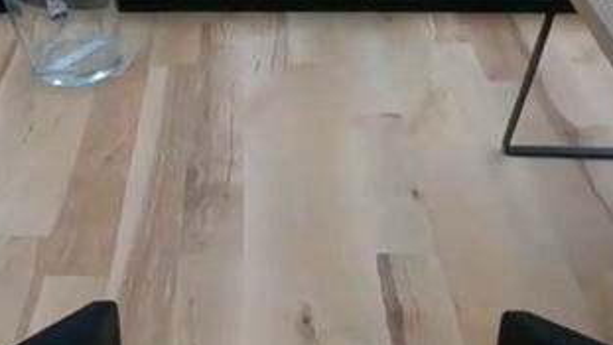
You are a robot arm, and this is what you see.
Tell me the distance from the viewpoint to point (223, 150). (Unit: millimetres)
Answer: approximately 514 millimetres
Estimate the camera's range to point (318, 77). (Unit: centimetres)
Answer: approximately 59.7 centimetres
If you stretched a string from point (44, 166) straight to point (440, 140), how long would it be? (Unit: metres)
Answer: approximately 0.319 metres
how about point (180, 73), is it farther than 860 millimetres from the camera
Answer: no
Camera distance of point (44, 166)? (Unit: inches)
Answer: approximately 19.2 inches
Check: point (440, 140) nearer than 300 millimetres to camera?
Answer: no
